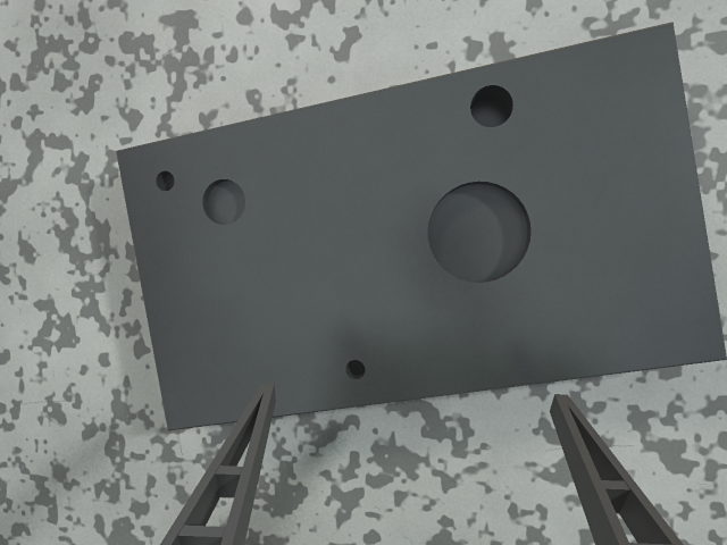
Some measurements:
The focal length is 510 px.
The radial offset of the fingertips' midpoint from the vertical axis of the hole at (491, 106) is 7.0 cm.
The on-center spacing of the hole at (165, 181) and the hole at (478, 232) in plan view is 9.0 cm.
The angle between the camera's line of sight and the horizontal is 80 degrees.
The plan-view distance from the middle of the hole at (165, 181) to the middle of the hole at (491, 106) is 9.3 cm.
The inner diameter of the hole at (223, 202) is 1.3 cm.
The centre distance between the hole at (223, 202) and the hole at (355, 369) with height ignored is 6.0 cm.
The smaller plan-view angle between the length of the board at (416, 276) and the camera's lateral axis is 10 degrees.
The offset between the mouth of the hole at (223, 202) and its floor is 0.3 cm.
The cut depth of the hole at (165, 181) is 0.4 cm.
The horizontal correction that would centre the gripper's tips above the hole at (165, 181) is 8.9 cm.
